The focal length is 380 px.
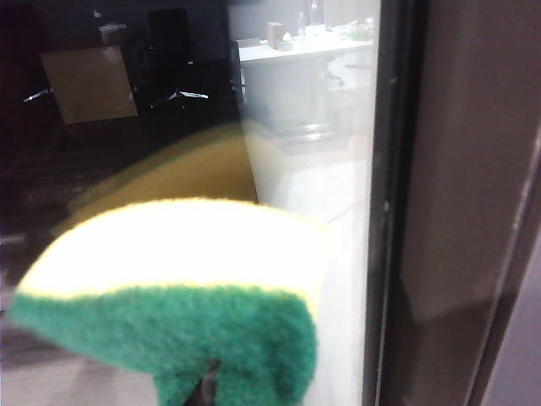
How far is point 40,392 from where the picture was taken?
661mm

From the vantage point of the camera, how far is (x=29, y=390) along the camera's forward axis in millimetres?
666

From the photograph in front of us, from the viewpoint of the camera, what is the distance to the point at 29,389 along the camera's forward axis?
66.8 centimetres

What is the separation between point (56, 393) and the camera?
25.93 inches
